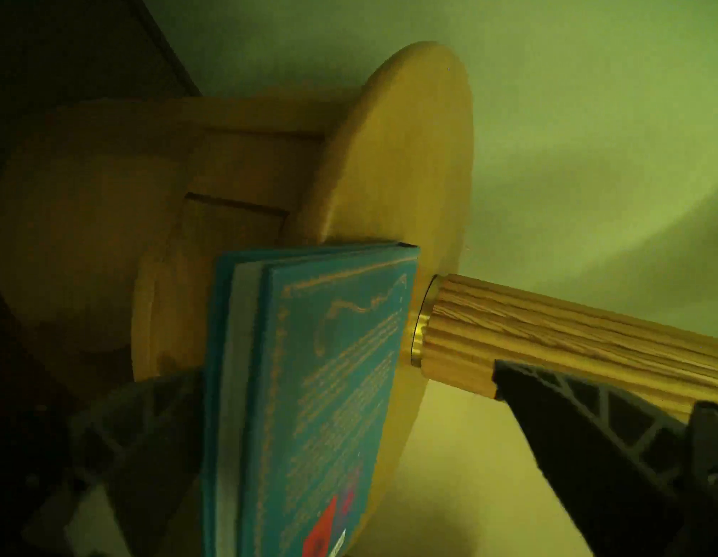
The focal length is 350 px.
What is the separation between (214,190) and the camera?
195 mm

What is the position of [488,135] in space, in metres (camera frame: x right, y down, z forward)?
(0.213, -0.236, 0.545)

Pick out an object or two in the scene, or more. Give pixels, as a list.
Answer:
- book (321, 389)

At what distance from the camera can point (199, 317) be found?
18.3 centimetres

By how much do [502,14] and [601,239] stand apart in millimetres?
477

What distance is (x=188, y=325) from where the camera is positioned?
0.611 feet

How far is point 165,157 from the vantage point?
27.1 cm

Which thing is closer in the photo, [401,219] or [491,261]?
[401,219]

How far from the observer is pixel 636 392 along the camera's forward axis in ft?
0.86

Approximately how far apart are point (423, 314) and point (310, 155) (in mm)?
212

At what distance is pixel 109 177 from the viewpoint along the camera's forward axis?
0.51 meters

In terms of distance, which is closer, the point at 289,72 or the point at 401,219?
the point at 401,219

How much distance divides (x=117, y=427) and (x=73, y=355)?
1.536 feet

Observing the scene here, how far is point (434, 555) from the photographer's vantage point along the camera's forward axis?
89.0cm

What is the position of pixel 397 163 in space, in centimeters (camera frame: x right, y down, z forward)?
(2.2, -6.5, 19.3)

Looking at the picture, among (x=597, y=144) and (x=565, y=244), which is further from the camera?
(x=565, y=244)

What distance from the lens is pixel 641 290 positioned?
0.72 metres

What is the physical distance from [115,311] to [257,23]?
542 millimetres
